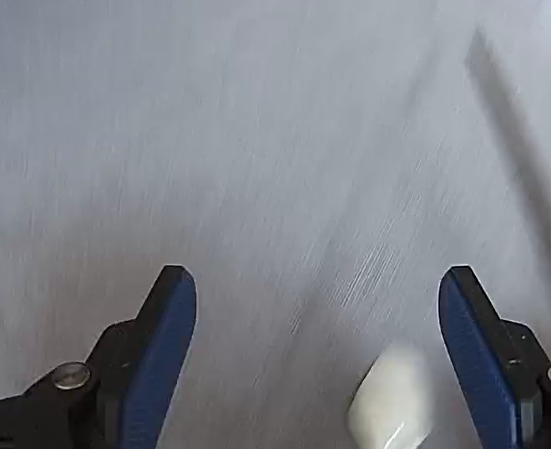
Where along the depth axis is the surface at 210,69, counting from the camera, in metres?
I'd estimate 0.279m.
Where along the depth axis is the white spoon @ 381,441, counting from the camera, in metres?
I'd estimate 0.180m.
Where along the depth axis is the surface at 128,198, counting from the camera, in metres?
I'd estimate 0.222m.
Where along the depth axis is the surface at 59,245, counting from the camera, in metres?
I'd estimate 0.202m.
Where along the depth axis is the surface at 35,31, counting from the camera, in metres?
I'd estimate 0.271m.
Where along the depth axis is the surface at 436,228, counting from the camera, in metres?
I'd estimate 0.245m.
